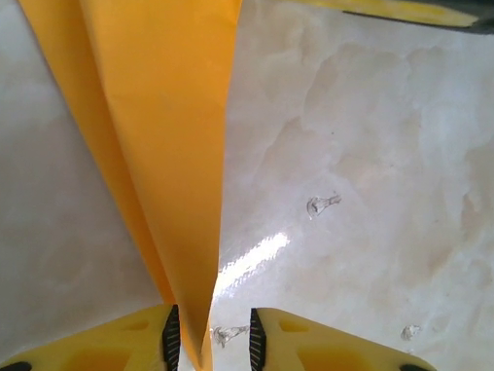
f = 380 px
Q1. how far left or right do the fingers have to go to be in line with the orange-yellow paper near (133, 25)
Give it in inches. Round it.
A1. 1 inch to the left

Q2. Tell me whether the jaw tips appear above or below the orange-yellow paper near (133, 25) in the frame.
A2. below

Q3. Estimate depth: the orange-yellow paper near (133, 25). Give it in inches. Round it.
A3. 4 inches

